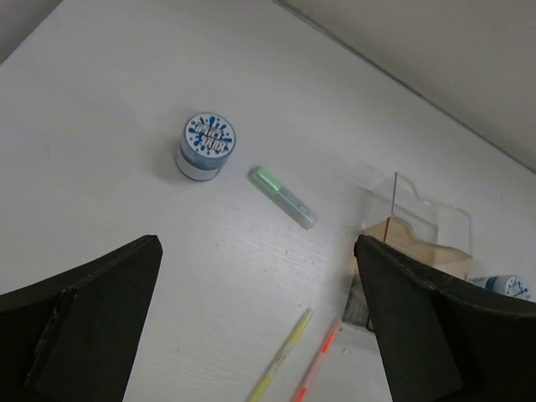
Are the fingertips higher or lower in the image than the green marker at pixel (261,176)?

lower

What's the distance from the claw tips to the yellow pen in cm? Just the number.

32.3

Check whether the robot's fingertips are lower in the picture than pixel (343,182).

yes

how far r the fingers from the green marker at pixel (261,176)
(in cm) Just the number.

31.5

